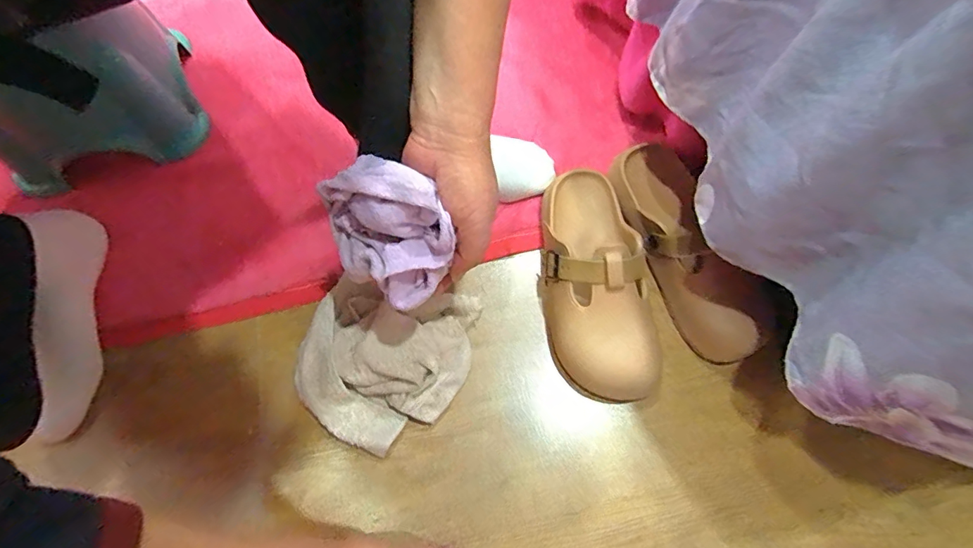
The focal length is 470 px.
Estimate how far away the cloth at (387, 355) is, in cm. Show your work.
Opposite edges: (373, 284), (345, 443)
True size ≈ 16.3 cm
Apparent size = √((373 - 345)² + (443 - 284)²) = 161 px
Distance = focal length · true size / apparent size = 470 · 16.3 / 161 = 47.6 cm
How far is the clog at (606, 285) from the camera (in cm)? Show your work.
Opposite edges: (576, 169), (610, 403)
True size ≈ 25.1 cm
Apparent size = √((610 - 576)² + (403 - 169)²) = 236 px
Distance = focal length · true size / apparent size = 470 · 25.1 / 236 = 50.0 cm
